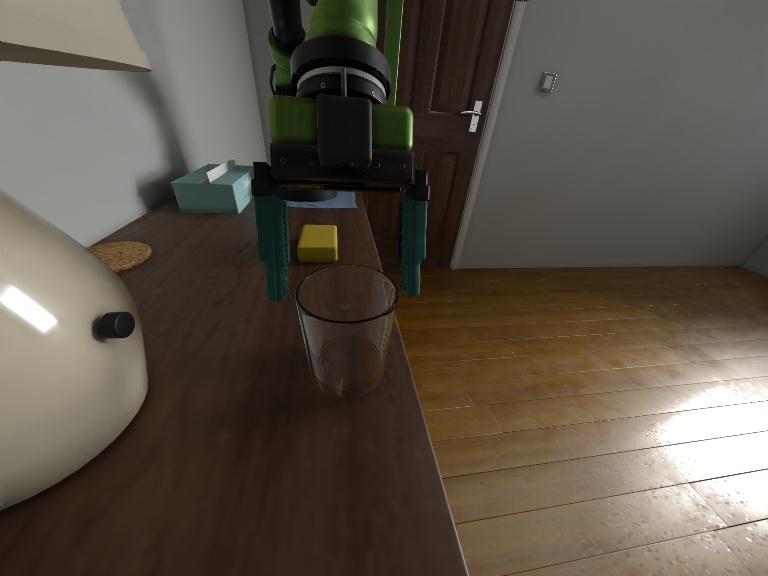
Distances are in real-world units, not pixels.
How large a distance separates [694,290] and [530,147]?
1.822 meters

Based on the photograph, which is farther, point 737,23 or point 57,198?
point 737,23

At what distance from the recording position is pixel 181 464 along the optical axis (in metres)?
0.184

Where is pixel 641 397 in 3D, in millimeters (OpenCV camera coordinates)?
(1179, 501, 1233)

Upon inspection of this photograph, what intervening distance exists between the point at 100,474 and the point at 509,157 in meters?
2.047

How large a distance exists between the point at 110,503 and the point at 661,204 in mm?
3093

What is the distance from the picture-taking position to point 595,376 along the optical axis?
1.316m

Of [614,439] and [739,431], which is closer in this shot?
[614,439]

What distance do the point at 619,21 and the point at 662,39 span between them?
308 millimetres

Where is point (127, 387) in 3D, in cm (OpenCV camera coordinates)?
(-17.6, 6.8, 18.5)

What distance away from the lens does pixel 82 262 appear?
0.528ft

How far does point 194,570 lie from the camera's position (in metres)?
0.144

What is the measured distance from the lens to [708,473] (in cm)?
97.7

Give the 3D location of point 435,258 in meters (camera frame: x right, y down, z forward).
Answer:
(0.391, -0.224, 2.047)

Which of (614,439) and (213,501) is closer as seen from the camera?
(213,501)

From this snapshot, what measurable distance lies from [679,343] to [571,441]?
1.165m

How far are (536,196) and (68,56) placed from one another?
218.2cm

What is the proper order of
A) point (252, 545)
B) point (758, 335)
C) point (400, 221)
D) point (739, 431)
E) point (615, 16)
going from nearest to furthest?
point (252, 545) → point (400, 221) → point (739, 431) → point (615, 16) → point (758, 335)

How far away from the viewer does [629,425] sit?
1112 millimetres

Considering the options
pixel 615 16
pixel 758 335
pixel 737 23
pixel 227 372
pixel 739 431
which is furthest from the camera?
pixel 758 335

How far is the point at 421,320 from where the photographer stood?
5.147 ft

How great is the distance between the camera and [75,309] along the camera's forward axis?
0.147m

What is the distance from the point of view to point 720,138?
72.61 inches
